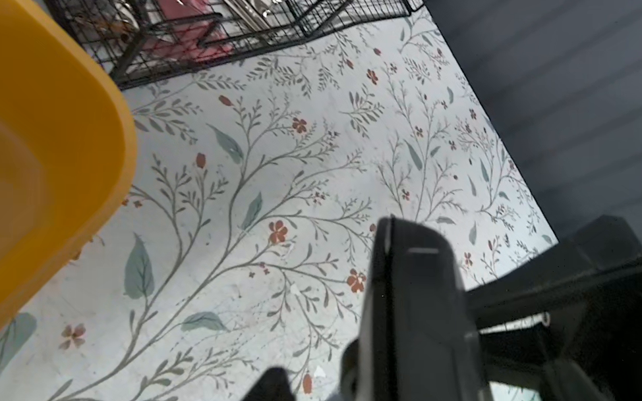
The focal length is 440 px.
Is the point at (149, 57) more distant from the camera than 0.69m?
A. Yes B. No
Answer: B
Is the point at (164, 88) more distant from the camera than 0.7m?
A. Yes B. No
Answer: B
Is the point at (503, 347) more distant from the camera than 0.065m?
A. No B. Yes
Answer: B
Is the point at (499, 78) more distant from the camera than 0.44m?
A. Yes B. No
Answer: A
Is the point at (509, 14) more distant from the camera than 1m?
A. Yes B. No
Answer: B
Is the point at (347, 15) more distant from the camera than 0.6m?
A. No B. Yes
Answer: A
